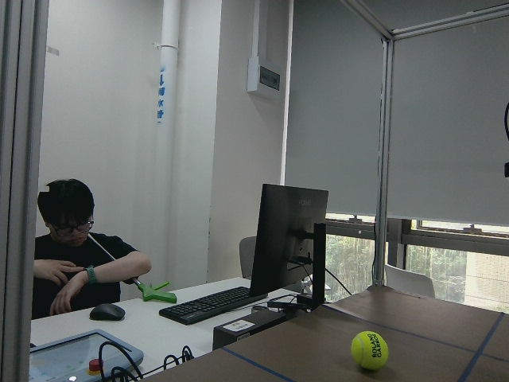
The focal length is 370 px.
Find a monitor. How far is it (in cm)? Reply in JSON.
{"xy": [290, 234], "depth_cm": 118.7}
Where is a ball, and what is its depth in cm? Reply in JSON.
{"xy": [370, 349], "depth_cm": 68.0}
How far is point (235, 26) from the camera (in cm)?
261.3
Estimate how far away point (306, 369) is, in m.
0.69
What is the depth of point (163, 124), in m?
2.64
